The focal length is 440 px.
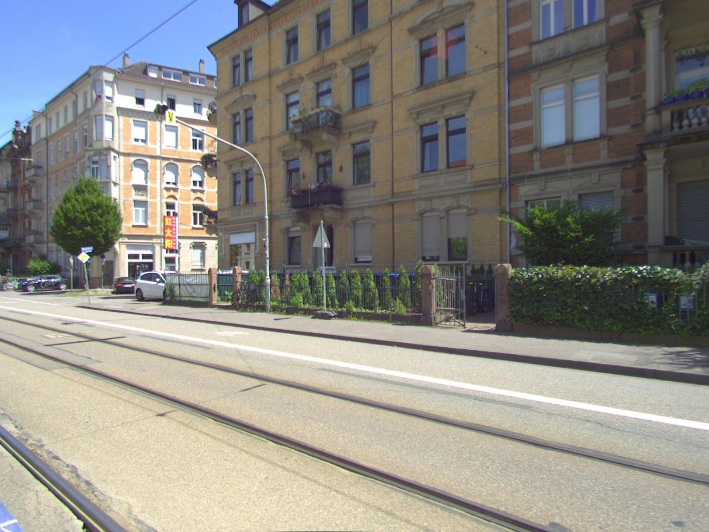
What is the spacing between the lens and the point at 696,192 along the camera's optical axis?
13536 millimetres

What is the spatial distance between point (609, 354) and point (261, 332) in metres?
8.30

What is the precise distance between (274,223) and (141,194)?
2354 cm

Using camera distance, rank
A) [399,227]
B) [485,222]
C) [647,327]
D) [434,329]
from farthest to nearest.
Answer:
[399,227]
[485,222]
[434,329]
[647,327]

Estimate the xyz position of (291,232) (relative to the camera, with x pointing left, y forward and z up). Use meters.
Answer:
(3.39, 23.58, 1.75)

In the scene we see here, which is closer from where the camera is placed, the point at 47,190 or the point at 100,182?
the point at 100,182

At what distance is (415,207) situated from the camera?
18.9 meters

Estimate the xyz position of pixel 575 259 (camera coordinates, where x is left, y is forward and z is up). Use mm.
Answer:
(-5616, 11739, 161)

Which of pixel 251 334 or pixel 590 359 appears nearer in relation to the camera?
pixel 590 359

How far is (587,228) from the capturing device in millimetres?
11966

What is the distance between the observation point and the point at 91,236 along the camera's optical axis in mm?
33197

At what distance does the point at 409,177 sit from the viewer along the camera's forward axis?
1911 centimetres

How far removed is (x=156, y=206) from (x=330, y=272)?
1023 inches

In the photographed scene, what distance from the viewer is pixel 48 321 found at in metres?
16.0

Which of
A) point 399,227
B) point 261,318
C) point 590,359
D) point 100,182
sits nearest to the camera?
point 590,359

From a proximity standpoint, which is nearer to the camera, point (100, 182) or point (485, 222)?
point (485, 222)

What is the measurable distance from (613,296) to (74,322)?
16.9m

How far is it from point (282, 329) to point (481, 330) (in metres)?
5.61

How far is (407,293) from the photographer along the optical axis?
1297cm

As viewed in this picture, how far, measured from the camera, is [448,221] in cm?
1819

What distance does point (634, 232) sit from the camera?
47.0 ft

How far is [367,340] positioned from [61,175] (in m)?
48.5

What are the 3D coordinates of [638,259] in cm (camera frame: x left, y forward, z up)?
(-861, 1414, 20)
